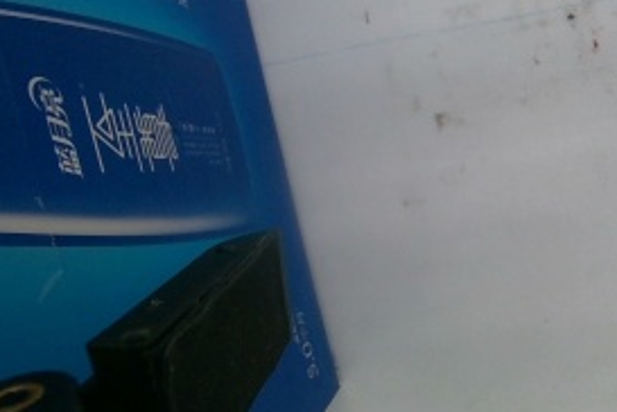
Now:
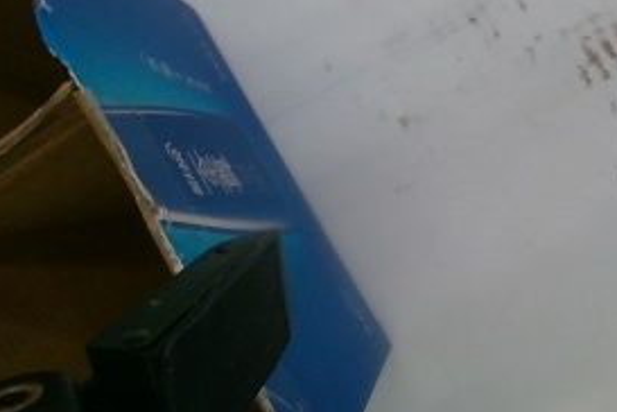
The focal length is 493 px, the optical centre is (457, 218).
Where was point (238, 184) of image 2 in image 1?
[172, 156]
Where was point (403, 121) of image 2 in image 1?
[440, 118]
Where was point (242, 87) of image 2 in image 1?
[249, 9]
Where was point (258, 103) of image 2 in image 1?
[263, 36]
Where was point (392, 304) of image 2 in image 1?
[354, 338]
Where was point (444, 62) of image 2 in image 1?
[515, 60]
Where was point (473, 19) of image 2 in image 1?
[572, 16]
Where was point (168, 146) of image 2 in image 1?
[35, 82]
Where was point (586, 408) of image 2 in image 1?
out of view
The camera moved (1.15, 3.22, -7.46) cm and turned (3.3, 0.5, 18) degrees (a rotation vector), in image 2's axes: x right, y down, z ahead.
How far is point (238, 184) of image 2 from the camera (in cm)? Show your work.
Same point in image 1: (172, 156)
Lens distortion: small
With the camera's turn undone = (172, 156) rotated by (-3.3, -0.5, -18) degrees = (166, 276)
Shift in y = 276 - 184 = 92 px
Pixels from centre = 276 - 218 = 58 px
Depth = (focal length · move down - pixels from centre · move ahead) / shift = (493 · 3.22 - 58 · (-7.46)) / 92 = (1587.46 - (-432.68)) / 92 = 2020.14 / 92 = 22.0 cm
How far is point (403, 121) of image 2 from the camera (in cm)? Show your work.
Same point in image 1: (440, 118)
Lens distortion: small
With the camera's turn undone = (440, 118) rotated by (-3.3, -0.5, -18) degrees = (411, 157)
Shift in y = 157 - 121 = 36 px
Pixels from centre = 157 - 218 = -61 px
Depth = (focal length · move down - pixels from centre · move ahead) / shift = (493 · 3.22 - (-61) · (-7.46)) / 36 = (1587.46 - 455.06) / 36 = 1132.4 / 36 = 31.5 cm
